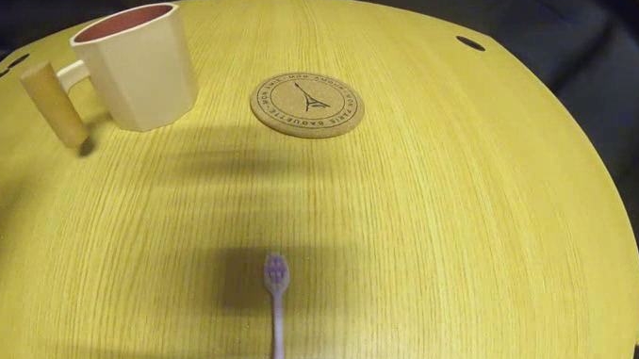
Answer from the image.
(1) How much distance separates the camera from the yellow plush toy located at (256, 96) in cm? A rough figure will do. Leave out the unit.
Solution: Not found
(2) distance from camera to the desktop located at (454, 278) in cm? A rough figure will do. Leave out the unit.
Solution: 18
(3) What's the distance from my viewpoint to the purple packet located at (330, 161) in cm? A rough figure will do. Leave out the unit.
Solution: No purple packet in this image
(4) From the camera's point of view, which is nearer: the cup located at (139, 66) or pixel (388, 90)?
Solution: cup located at (139, 66)
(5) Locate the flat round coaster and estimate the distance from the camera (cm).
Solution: (306, 104), 26 cm
